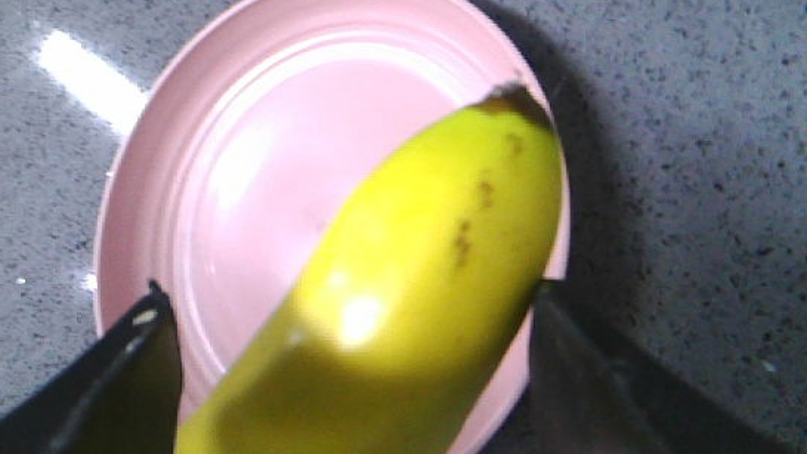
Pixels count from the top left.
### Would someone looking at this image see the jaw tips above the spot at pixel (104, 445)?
yes

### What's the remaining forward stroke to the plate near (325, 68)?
18.8cm

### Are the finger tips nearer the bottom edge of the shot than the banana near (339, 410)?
no

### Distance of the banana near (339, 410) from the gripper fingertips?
1.2cm

